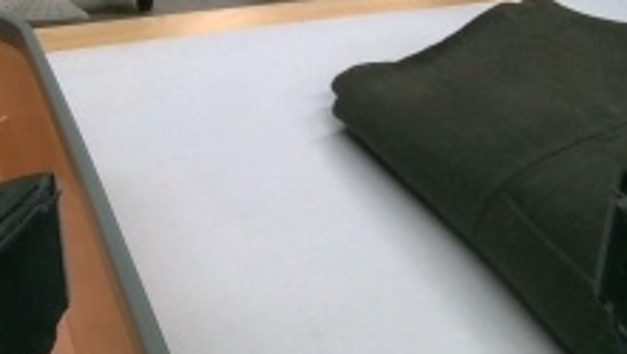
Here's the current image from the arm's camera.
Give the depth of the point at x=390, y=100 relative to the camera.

Around 12.9 inches.

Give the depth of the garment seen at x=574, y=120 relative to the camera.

Around 11.9 inches.

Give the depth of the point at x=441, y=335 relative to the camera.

Around 9.7 inches.

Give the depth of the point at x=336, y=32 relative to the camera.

Around 19.3 inches.

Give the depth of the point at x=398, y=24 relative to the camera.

Around 20.5 inches.

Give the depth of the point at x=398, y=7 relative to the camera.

Around 24.2 inches.

